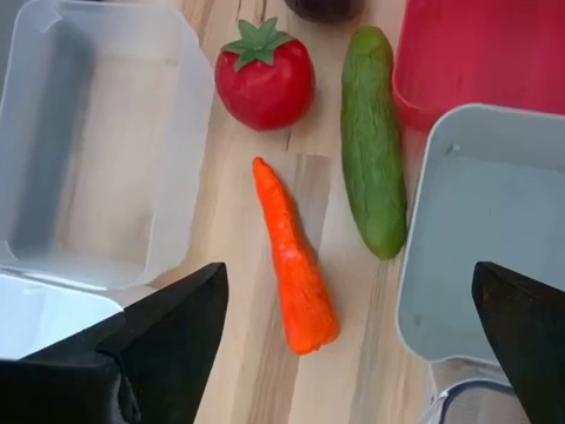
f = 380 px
Q1. If sunlight bounced off a mirror at the red tomato at pixel (x=265, y=80) and landed on the green cucumber, which way in the frame would the reflected light travel, right or left?
A1. right

Q2. Which way should I push the red tomato at pixel (x=265, y=80) to get it farther from the green cucumber: right or left, from the camera's view?
A2. left

Q3. If you rotated this photo by 180 degrees, would the orange carrot be the higher of the two, compared with the green cucumber?
A3. yes

Q4. Where should a highlight box go to cover the white bin at pixel (x=6, y=312), left or right?
A4. left

Q5. If I push the white bin at pixel (x=6, y=312) from its right side, will it move toward the centre or away from the centre of the photo?
A5. away from the centre

Q6. Cutting away the image from the bottom up, is the orange carrot gone before the red tomato at pixel (x=265, y=80)?
A6. yes

